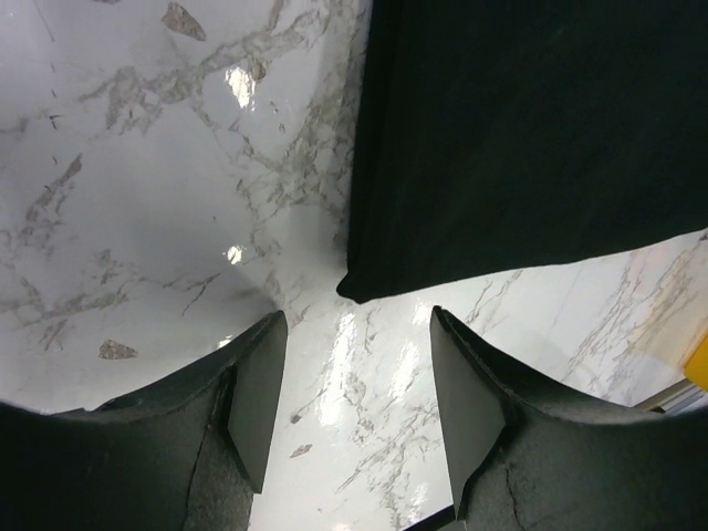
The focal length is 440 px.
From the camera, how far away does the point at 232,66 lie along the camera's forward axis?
10.4 cm

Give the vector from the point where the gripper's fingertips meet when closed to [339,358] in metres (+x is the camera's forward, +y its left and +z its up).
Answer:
(0.030, 0.007, -0.019)

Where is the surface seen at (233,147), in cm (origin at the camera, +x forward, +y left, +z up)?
(11.4, 3.3, 3.1)

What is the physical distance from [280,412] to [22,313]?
0.325ft

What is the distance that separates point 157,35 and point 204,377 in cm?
7.4

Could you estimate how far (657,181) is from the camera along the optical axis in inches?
8.97

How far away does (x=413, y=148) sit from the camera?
0.137m

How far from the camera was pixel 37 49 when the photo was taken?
8.4 centimetres

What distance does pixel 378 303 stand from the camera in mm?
175

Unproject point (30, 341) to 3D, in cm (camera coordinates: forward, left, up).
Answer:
(11.1, 8.6, -1.9)

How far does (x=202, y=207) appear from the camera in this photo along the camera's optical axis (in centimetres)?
11.7

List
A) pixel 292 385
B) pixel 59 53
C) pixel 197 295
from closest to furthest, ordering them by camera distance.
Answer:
pixel 59 53
pixel 197 295
pixel 292 385

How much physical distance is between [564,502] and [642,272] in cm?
30.2

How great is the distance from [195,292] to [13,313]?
43 mm

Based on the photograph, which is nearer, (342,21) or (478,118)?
(342,21)

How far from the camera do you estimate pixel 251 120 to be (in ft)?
0.369

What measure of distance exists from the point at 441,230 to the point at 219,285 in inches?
3.24

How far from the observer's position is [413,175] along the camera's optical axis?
0.468ft

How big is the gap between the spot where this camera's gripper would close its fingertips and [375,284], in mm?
19

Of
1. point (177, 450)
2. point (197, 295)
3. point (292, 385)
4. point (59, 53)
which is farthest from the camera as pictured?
point (292, 385)

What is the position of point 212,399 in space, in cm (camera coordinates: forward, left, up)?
(7.9, 2.7, -2.4)

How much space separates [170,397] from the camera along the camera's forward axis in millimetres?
78

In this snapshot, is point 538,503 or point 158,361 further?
point 158,361

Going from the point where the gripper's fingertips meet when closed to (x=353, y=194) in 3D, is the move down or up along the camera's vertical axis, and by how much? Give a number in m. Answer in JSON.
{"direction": "up", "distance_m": 0.042}

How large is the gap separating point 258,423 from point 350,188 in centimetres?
7.5

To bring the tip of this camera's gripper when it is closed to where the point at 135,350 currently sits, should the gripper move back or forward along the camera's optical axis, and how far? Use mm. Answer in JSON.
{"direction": "back", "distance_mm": 21}

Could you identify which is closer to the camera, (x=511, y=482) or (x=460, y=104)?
(x=511, y=482)
